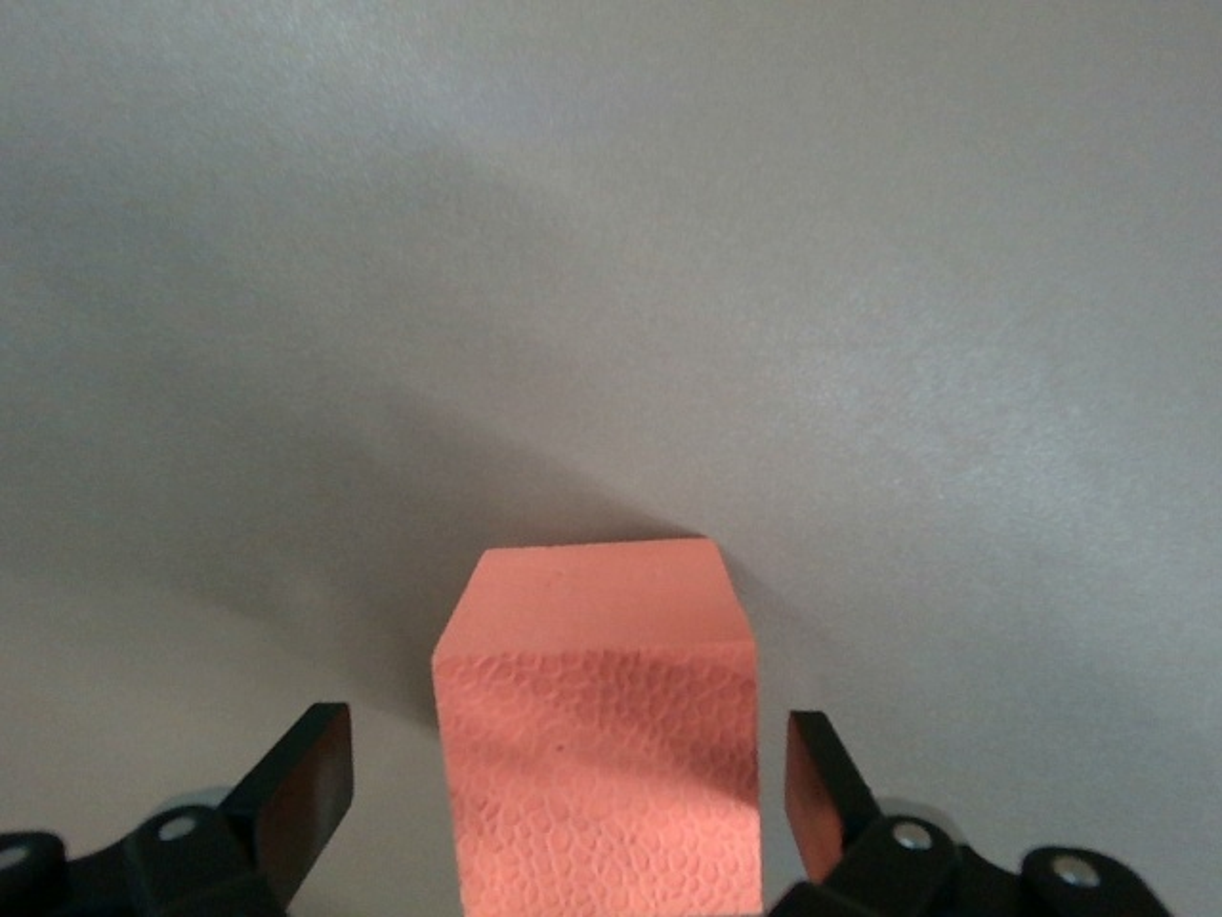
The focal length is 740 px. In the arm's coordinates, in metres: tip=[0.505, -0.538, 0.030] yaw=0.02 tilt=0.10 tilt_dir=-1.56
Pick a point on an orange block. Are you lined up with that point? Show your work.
Orange block: at (596, 726)
Going straight down, the gripper lands at: (570, 746)
Gap right in the picture ≈ 0.007 m
Gap up in the picture ≈ 0.022 m
Picture right, in the arm's axes = (cos(yaw), sin(yaw)) = (cos(0.02), sin(0.02)) = (1.000, 0.020)
Picture up, in the arm's axes = (-sin(yaw), cos(yaw)) = (-0.020, 1.000)
Move = gap right × picture right + gap up × picture up = 0.007 × (1.000, 0.020) + 0.022 × (-0.020, 1.000) = (0.007, 0.022) m
Target = tip + move = (0.505, -0.538) + (0.007, 0.022) = (0.512, -0.516) m
Length of the move = √(0.007² + 0.022²) = 0.023 m
Lined up (within 0.02 m)? 0.023 ≥ 0.02, so no
